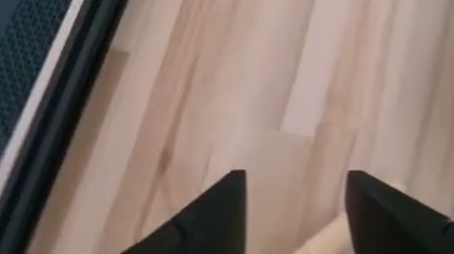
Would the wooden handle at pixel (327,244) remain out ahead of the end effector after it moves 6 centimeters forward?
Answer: yes
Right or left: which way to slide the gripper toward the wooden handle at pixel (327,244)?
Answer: right
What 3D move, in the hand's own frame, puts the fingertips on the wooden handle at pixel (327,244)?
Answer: right by 2.8 centimeters, then down by 9.6 centimeters, then forward by 10.5 centimeters
